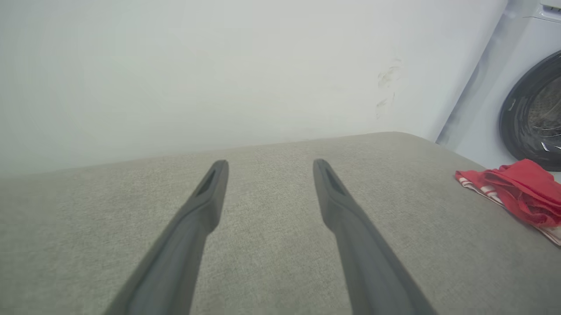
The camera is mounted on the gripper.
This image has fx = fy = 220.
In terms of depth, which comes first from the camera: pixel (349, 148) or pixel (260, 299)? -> pixel (260, 299)
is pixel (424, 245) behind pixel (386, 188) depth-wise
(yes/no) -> No
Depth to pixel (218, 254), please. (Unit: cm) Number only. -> 19.3
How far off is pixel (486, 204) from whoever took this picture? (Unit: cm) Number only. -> 32.0
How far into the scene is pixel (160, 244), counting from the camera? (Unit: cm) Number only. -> 6.3
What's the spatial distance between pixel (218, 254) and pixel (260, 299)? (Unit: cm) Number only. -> 5.3
